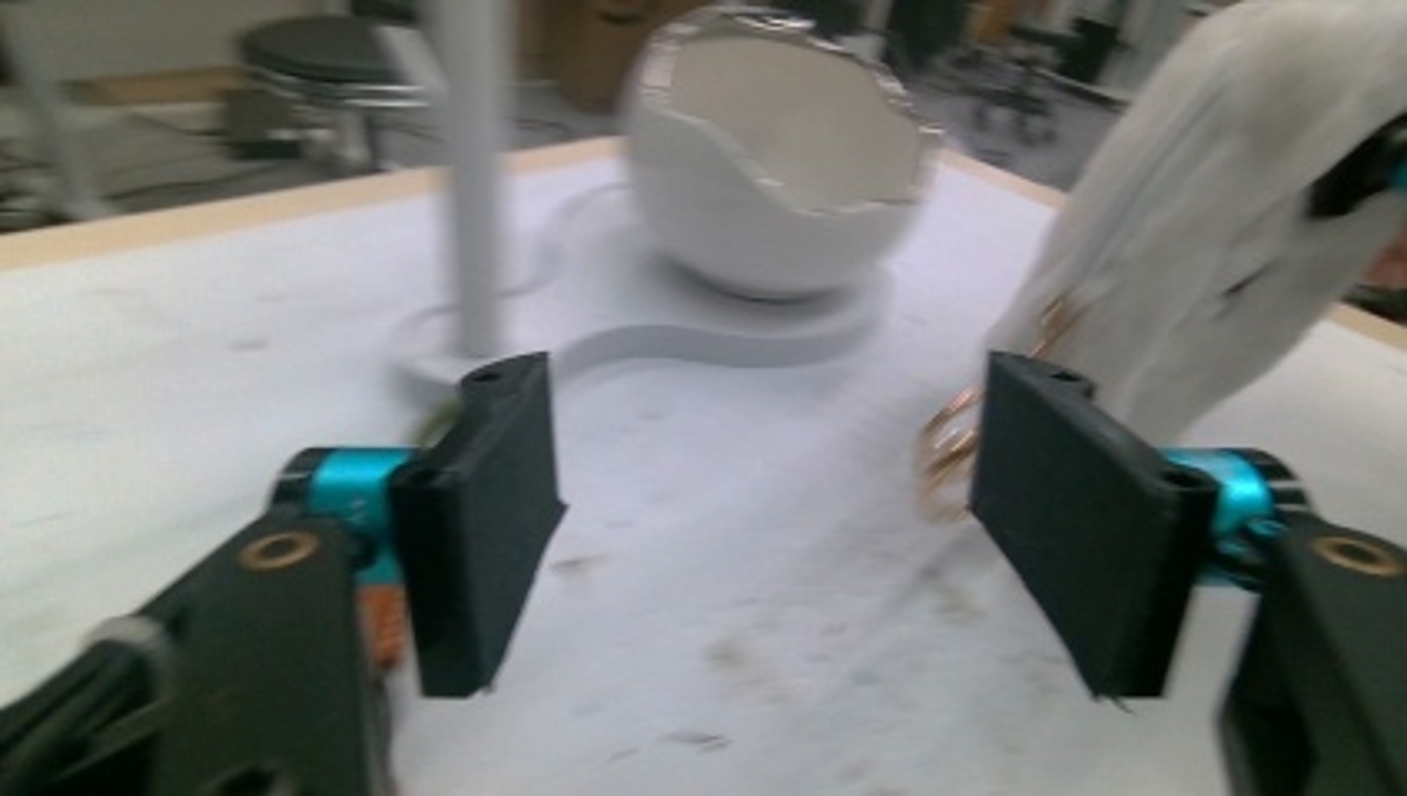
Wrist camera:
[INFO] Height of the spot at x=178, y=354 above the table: 0cm
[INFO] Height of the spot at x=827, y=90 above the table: 9cm
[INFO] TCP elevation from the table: 10cm
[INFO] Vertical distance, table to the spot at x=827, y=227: 7cm
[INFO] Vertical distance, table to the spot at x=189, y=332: 0cm
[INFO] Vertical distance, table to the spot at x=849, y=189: 6cm
